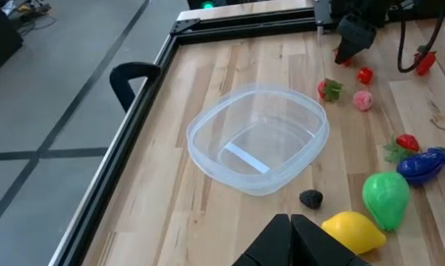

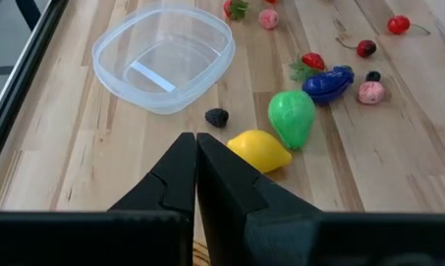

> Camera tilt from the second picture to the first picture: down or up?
Up
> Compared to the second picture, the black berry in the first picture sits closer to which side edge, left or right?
Right
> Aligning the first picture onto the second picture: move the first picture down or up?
Up
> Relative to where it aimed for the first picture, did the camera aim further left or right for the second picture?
Right
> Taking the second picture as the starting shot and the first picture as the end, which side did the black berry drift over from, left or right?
Left
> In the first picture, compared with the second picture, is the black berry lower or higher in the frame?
Lower
